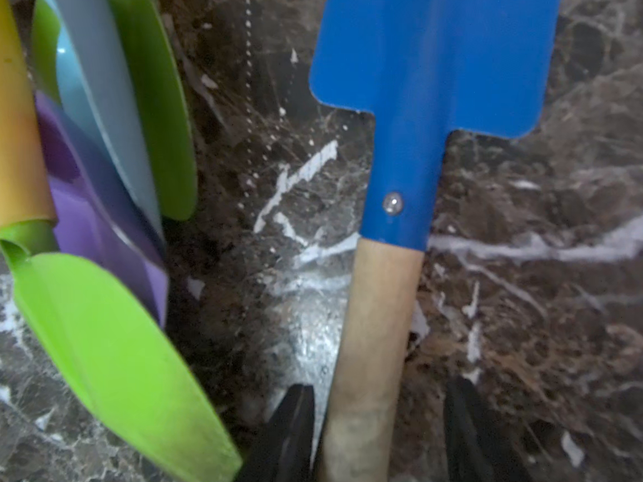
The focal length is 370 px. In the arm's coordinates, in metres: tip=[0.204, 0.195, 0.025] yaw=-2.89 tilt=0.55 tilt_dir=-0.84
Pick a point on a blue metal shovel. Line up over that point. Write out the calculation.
Blue metal shovel: pixel (443, 3)
Where the gripper would land: (373, 406)
Error right in the image ≈ 0.016 m
Error up in the image ≈ 0.096 m
Image right, in the arm's axes = (cos(yaw), sin(yaw)) = (cos(-2.89), sin(-2.89)) = (-0.969, -0.249)
Image up, in the arm's axes = (-sin(yaw), cos(yaw)) = (0.249, -0.969)
Move = error right · image right + error up · image up = 0.016 · (-0.969, -0.249) + 0.096 · (0.249, -0.969) = (0.008, -0.097) m
New position = tip + move = (0.204, 0.195) + (0.008, -0.097) = (0.212, 0.098) m
Distance to move = √(0.008² + (-0.097)²) = 0.097 m
Already lined up (within 0.02 m)? 0.097 ≥ 0.02, so no
